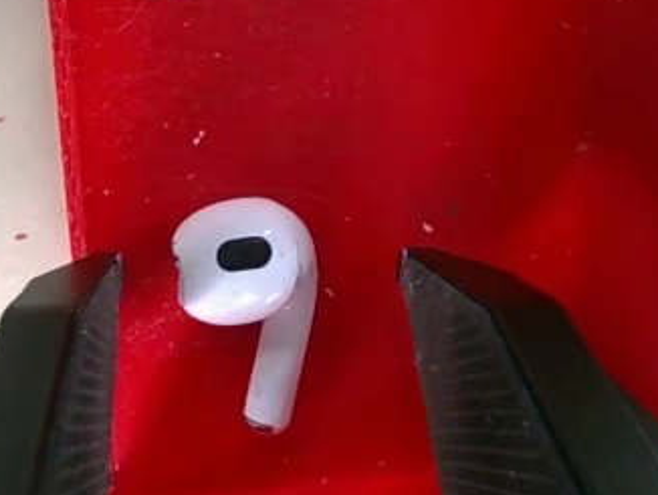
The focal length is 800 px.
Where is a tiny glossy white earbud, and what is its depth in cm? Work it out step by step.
Position in the image: (243, 251)
Edges: (238, 199), (265, 429)
Apparent span = √((265 − 238)² + (429 − 199)²) = 232 px
Actual span ≈ 3.2 cm
Distance from the camera = focal length × actual span ÷ apparent span = 800 × 3.2 ÷ 232 = 11.0 cm
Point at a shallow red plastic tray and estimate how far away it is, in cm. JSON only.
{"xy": [477, 21], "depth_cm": 10.9}
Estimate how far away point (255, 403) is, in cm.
10.8
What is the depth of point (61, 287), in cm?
8.2
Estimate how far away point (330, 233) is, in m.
0.111
